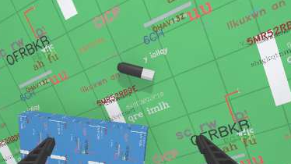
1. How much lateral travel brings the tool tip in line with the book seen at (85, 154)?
54 millimeters to the left.
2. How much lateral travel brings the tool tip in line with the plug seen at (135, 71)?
14 millimeters to the right.
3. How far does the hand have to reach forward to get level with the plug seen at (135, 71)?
Roughly 125 millimeters.
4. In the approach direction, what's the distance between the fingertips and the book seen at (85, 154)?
Roughly 100 millimeters.
